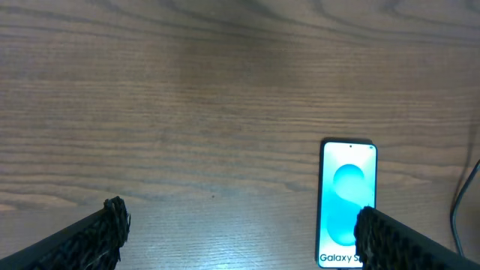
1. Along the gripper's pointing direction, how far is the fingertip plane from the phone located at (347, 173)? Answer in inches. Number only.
7.3
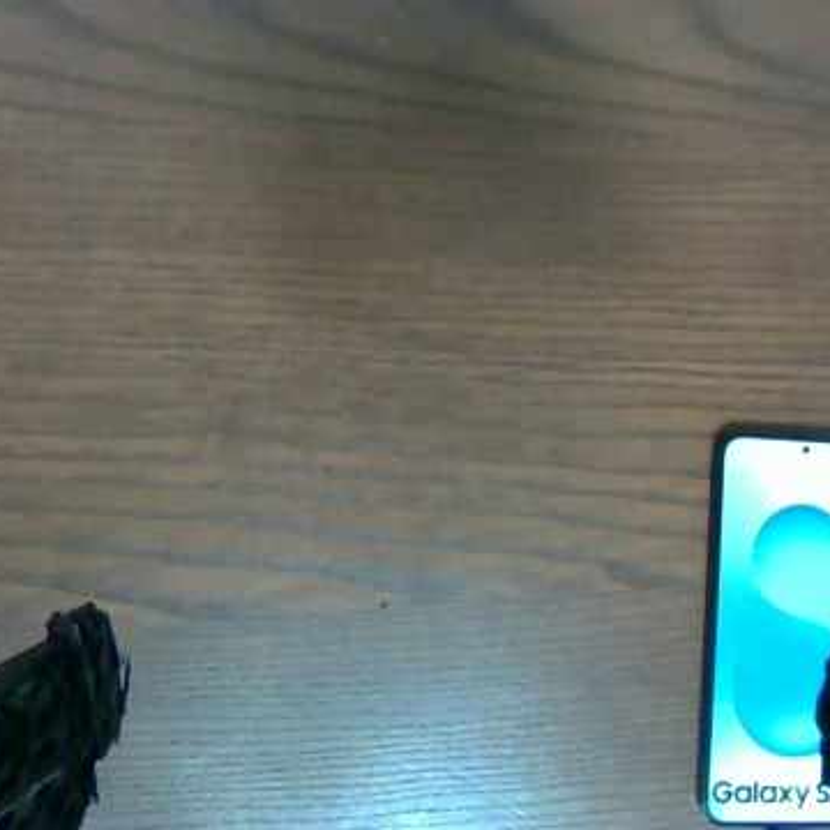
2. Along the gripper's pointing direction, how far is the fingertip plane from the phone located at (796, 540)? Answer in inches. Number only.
7.2
